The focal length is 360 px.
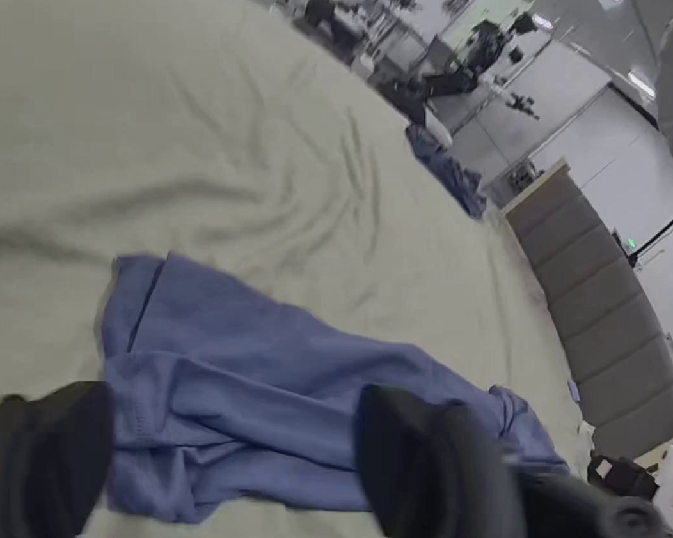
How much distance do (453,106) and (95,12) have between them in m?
4.18

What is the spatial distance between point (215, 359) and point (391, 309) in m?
0.24

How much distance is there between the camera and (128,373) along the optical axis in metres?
0.16

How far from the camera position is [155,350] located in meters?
0.18

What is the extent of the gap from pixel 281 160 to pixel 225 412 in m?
0.30

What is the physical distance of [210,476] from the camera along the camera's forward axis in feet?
0.57

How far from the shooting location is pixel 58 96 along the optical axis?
20.5cm

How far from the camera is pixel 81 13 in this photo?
0.27 metres

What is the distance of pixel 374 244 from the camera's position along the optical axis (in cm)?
45.5

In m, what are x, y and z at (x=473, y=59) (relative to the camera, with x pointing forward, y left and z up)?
(2.457, -1.172, 1.561)

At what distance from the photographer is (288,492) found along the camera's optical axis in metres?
0.20

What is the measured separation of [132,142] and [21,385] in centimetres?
20.7

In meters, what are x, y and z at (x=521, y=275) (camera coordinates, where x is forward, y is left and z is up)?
(1.118, -0.610, -0.034)

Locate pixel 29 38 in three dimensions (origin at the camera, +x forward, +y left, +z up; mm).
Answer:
(200, 272, 215)

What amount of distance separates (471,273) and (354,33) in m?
3.83

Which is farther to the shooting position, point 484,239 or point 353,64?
point 353,64

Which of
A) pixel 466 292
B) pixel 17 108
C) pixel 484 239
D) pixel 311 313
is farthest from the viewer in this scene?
pixel 484 239

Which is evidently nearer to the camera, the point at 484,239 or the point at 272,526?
the point at 272,526

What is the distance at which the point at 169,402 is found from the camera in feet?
0.56

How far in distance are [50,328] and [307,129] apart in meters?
0.45

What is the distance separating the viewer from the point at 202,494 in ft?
0.54

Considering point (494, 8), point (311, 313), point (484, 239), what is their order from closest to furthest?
point (311, 313)
point (484, 239)
point (494, 8)

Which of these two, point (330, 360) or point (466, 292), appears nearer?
point (330, 360)
